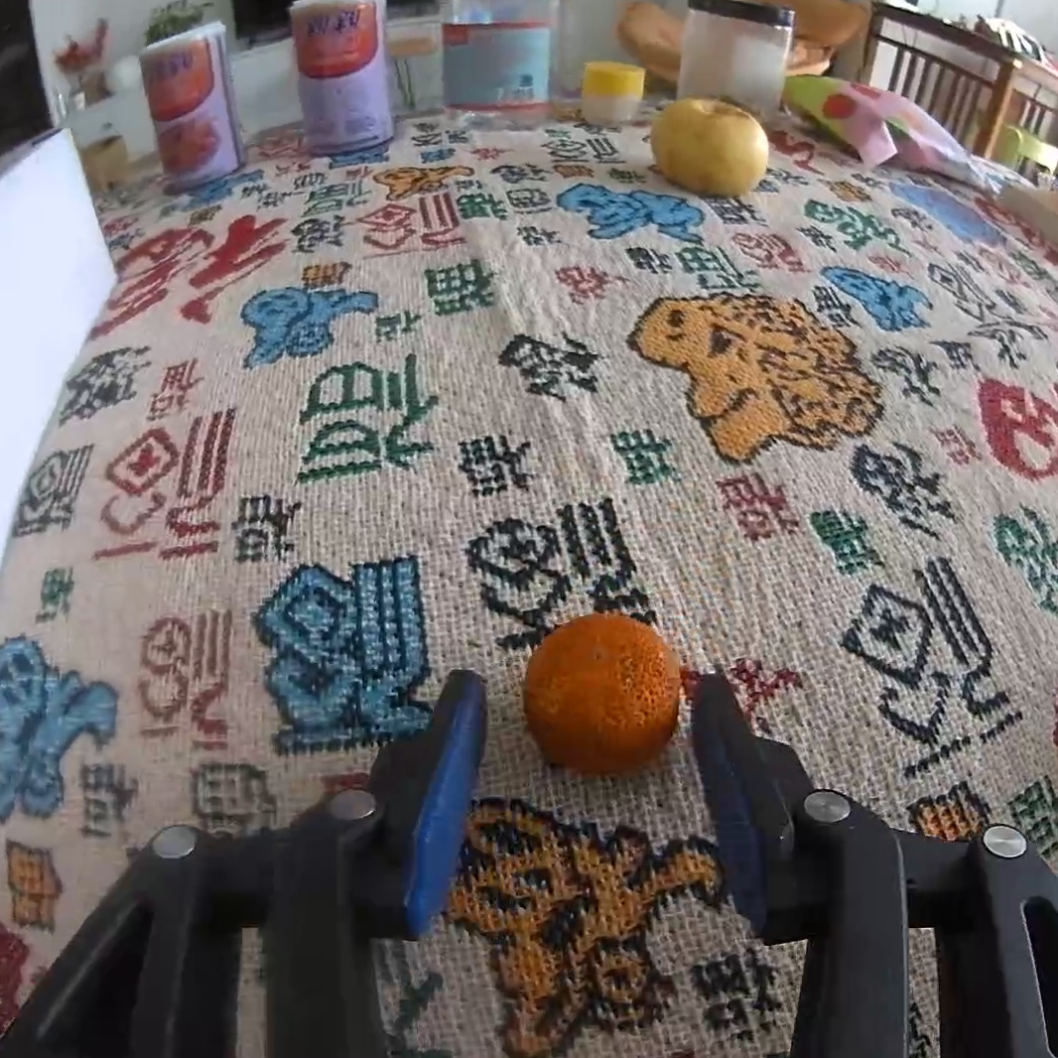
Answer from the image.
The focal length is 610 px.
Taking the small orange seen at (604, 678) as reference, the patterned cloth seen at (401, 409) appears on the left side in the photo.
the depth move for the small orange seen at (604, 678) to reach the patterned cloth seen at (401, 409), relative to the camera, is farther
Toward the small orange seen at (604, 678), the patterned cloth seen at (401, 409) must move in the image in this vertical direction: down.
